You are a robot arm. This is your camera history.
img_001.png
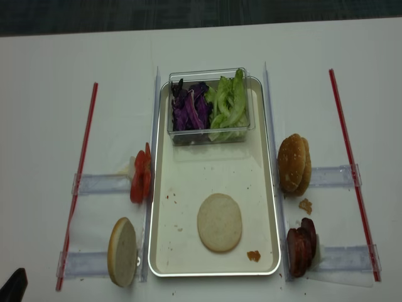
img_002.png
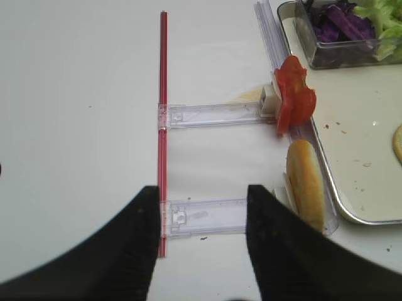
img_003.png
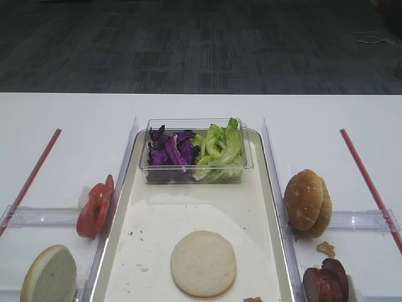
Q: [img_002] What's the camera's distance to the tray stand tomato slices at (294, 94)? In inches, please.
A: 14.4
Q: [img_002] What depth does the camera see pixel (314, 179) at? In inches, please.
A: 9.9
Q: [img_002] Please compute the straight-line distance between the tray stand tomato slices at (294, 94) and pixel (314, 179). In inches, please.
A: 5.7
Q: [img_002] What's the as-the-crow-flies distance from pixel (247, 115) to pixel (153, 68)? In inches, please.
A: 6.3
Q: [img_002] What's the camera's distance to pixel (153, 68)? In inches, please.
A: 18.1
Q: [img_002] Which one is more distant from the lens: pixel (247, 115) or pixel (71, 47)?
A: pixel (71, 47)
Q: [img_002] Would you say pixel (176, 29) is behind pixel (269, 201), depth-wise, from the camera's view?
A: yes
